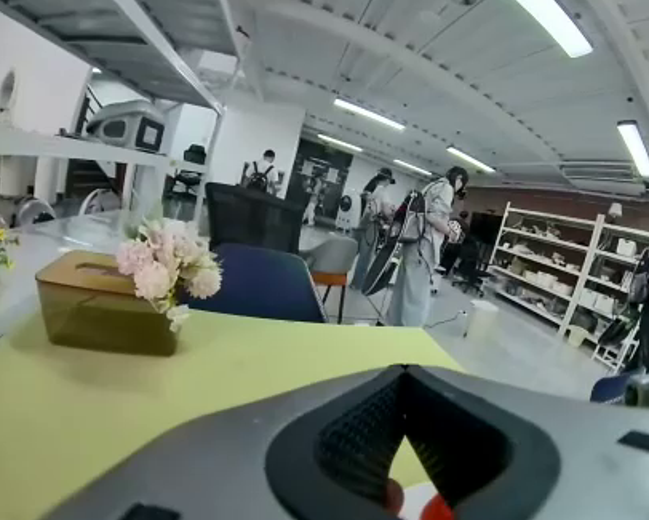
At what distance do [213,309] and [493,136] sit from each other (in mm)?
4594

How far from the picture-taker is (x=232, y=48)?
1.364m

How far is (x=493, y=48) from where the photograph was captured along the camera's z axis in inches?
57.38

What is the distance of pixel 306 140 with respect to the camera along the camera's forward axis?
5.096 meters

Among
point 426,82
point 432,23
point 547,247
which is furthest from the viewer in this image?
point 547,247

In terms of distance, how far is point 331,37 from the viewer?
2.327m

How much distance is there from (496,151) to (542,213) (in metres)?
1.564

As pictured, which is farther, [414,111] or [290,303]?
[414,111]

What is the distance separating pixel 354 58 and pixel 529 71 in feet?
7.232

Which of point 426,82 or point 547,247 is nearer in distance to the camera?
point 426,82

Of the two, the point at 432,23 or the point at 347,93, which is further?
the point at 347,93

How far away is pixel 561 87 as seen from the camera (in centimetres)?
135.7

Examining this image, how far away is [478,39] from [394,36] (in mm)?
922

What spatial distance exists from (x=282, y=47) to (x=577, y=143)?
15.111 ft

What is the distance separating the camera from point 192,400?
282mm

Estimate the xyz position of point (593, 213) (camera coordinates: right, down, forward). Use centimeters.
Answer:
(445.7, -76.6, 240.5)

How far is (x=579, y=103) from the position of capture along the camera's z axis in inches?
53.91

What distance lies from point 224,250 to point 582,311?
454.2 centimetres

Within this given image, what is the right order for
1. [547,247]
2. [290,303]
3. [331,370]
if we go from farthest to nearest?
[547,247] > [290,303] > [331,370]

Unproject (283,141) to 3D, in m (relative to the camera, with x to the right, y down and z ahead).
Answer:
(-0.978, -2.545, 5.080)

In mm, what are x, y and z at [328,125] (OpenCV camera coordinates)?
(-29, -2941, 4960)

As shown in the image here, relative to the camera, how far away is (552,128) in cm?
209.5

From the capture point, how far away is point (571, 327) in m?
2.325
